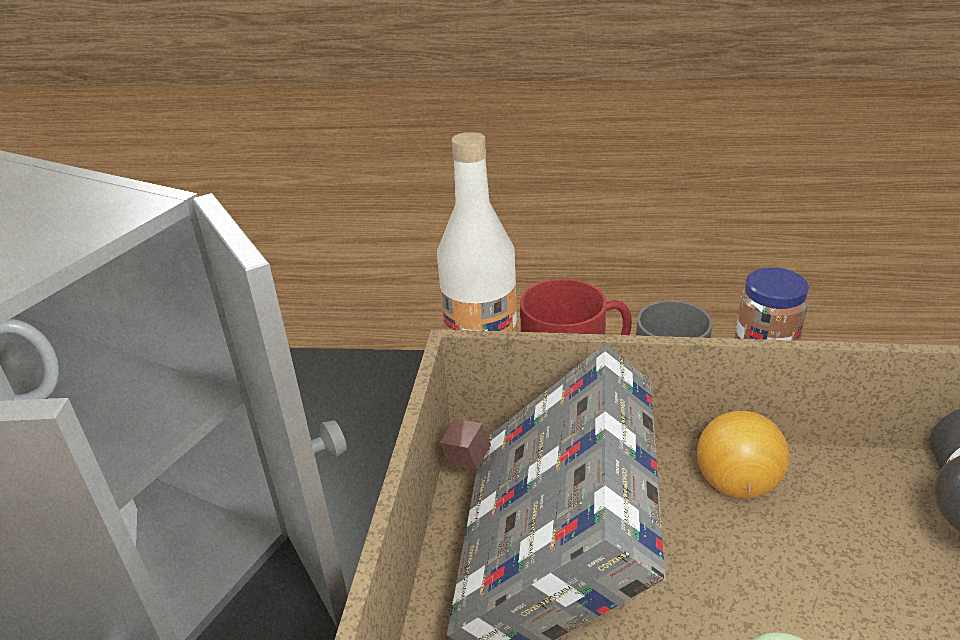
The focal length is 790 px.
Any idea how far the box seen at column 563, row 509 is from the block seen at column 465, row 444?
15.7 cm
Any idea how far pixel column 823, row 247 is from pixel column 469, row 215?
214.7 cm
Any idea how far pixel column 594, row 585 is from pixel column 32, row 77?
502.0 cm
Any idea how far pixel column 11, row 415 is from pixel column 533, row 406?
44.5 cm
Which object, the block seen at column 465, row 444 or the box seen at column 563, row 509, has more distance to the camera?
The block
